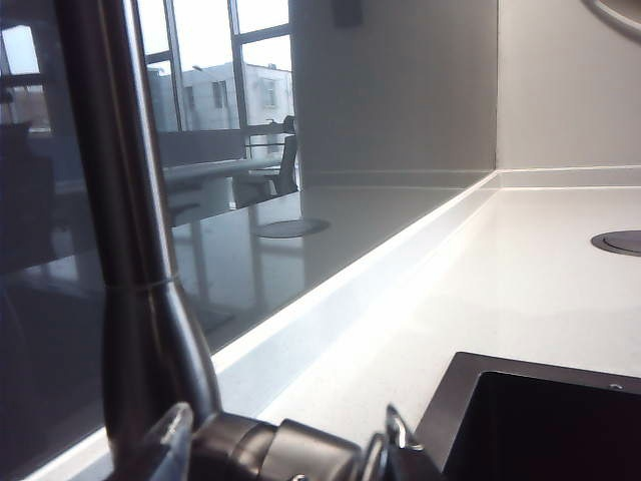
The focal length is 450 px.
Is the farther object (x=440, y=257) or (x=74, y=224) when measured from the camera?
(x=440, y=257)

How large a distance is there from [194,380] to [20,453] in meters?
0.109

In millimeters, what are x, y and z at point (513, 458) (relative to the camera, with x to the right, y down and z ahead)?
(140, 165, 347)

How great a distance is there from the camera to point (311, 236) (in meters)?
0.428

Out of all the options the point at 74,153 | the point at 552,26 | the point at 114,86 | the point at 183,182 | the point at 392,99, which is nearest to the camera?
the point at 114,86

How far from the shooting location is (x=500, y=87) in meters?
1.167

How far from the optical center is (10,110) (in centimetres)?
19.7

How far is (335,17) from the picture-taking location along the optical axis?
458mm

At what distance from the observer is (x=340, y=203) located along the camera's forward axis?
0.476 m

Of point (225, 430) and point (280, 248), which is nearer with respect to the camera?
point (225, 430)

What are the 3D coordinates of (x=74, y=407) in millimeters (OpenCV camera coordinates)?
(-126, 82, 226)

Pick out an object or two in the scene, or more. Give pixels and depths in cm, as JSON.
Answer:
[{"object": "round cap", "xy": [621, 241], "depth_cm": 67.4}, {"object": "lever", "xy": [301, 450], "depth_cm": 14.1}]

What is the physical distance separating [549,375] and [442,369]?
0.076m

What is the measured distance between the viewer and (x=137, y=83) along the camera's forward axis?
0.144 meters

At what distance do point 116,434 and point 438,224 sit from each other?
0.608 meters

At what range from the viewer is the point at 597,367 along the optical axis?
1.136 ft

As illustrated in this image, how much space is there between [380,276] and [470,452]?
0.754ft

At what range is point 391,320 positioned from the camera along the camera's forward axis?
461 millimetres
